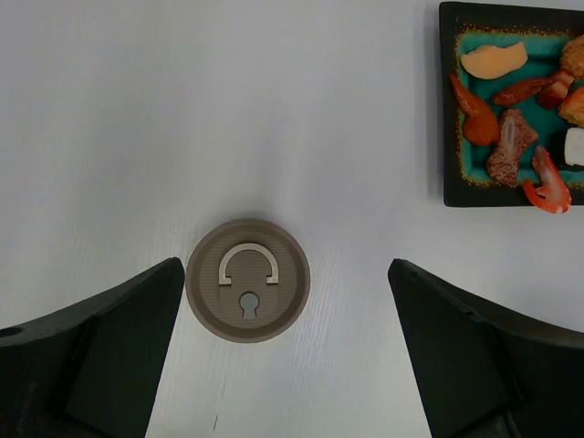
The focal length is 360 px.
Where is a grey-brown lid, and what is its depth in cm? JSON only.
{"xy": [248, 273], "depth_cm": 33.0}
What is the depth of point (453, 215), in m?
0.374
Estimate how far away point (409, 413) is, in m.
0.364
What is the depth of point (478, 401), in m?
0.082
